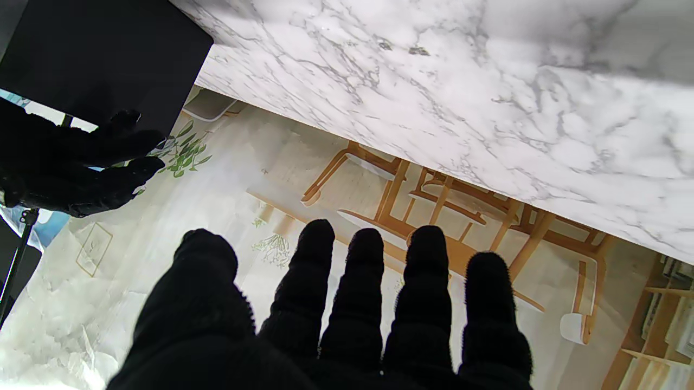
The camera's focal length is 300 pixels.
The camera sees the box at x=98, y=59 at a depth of 11.1in.
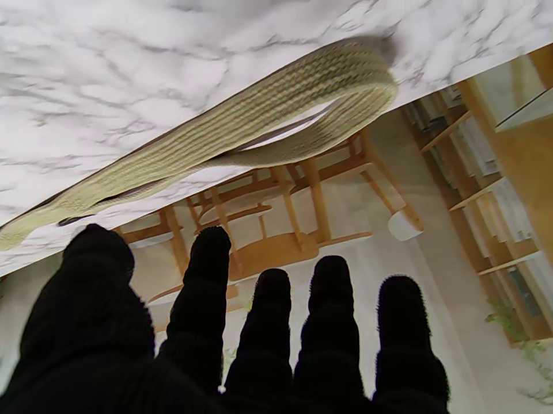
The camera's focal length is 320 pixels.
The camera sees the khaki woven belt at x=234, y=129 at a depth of 9.4in.
